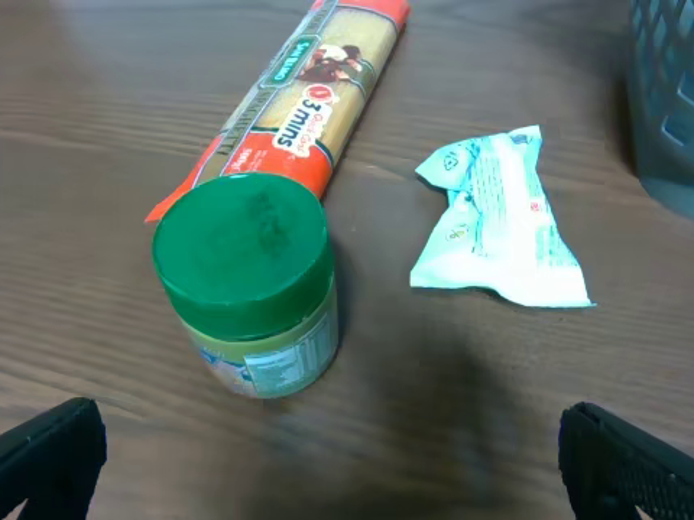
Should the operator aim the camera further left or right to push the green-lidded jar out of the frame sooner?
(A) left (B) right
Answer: (B) right
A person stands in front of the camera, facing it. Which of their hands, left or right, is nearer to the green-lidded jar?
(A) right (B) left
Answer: (A) right
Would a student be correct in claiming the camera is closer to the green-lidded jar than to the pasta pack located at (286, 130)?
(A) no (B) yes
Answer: (B) yes
